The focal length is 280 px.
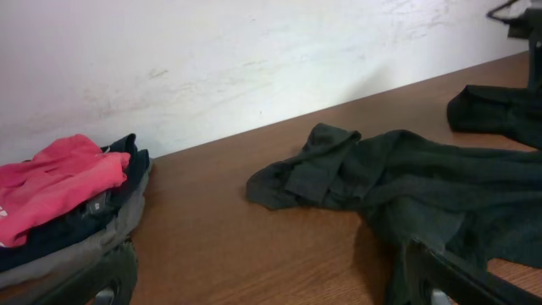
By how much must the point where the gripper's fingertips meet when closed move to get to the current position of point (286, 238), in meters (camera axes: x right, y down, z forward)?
(0.019, 0.069, 0.236)

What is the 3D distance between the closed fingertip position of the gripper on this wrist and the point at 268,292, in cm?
20.6

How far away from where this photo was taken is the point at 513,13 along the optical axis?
1.361 feet

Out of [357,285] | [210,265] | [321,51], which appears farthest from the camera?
[321,51]

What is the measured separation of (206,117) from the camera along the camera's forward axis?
601mm

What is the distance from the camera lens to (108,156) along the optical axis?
442 mm

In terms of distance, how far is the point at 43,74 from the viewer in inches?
19.32

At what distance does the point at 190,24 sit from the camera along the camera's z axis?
1.702ft

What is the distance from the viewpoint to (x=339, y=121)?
0.593 metres

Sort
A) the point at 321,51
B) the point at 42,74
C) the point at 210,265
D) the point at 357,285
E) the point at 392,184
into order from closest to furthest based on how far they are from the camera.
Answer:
the point at 357,285 < the point at 210,265 < the point at 392,184 < the point at 42,74 < the point at 321,51

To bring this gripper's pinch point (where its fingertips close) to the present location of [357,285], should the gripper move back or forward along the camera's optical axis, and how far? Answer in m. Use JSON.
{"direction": "forward", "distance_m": 0.166}

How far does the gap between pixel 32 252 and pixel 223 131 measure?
1.266 feet

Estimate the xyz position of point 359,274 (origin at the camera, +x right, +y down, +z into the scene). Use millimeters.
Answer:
(87, 121, 271)

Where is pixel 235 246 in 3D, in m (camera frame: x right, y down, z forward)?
(-0.045, 0.114, 0.334)

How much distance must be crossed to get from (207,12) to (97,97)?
26.8 centimetres

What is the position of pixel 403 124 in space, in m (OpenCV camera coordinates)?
(0.252, -0.054, 0.526)

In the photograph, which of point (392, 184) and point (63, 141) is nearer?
point (392, 184)

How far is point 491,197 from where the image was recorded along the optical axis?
0.313 metres

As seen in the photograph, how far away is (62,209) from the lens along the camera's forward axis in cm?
34.6

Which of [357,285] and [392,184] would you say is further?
[392,184]

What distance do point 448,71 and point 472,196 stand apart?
1.816 ft

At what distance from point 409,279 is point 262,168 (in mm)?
397

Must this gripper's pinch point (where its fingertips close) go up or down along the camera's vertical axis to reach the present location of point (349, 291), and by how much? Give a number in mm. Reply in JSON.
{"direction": "down", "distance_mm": 97}

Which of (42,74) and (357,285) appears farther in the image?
(42,74)

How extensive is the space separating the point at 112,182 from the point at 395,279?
0.365 meters

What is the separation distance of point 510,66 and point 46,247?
101.1 cm

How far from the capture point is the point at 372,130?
1.744 feet
